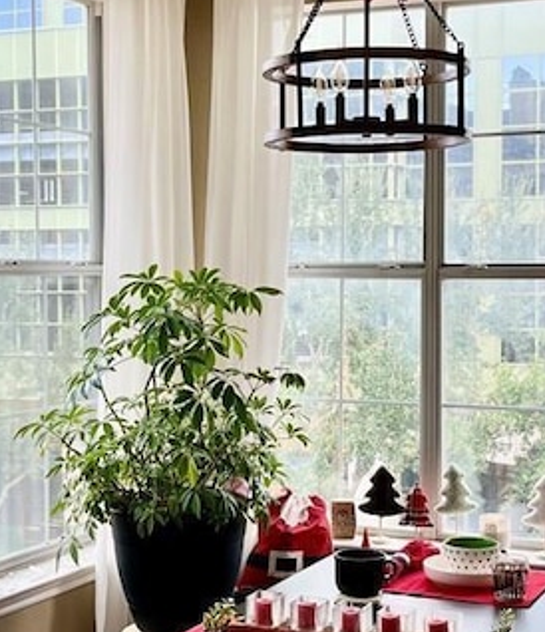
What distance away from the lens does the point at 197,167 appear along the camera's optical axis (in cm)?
462

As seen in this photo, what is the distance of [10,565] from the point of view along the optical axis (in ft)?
13.3

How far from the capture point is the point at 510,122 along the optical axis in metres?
4.25

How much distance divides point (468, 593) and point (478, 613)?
169mm

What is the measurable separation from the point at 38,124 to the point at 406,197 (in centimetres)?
123

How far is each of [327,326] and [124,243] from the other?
76 centimetres

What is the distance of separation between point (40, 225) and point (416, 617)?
86.5 inches

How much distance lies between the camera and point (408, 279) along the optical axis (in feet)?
14.4

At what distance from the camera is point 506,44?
4263mm

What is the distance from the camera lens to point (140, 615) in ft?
12.5

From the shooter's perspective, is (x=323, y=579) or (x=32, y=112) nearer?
(x=323, y=579)

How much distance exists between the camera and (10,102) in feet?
13.4

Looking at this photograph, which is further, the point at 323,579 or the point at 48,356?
the point at 48,356

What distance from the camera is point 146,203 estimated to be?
14.2 ft

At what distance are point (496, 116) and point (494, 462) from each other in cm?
114

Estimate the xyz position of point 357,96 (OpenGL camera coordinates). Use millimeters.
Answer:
(284, 728, -4375)

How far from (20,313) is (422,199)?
1.37m

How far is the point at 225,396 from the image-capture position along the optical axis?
385cm

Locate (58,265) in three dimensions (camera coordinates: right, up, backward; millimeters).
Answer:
(-689, 160, -4261)

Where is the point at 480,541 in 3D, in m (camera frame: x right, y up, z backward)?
(0.48, -0.52, -2.95)
